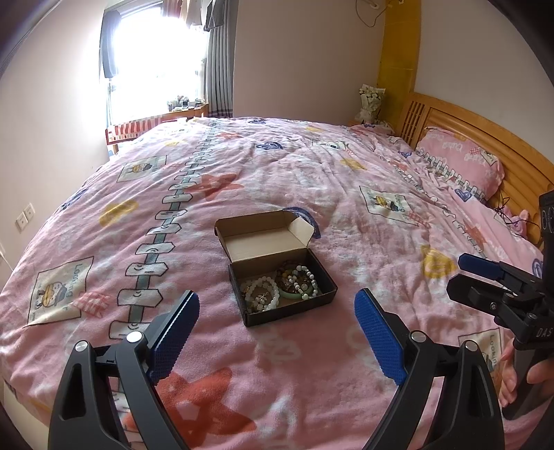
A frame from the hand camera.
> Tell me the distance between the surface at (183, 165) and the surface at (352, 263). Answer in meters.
0.637
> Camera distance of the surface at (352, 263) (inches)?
16.2
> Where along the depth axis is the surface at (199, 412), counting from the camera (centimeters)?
18.6
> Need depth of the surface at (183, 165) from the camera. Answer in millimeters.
681
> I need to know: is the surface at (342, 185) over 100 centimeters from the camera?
no
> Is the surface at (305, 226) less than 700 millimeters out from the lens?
yes
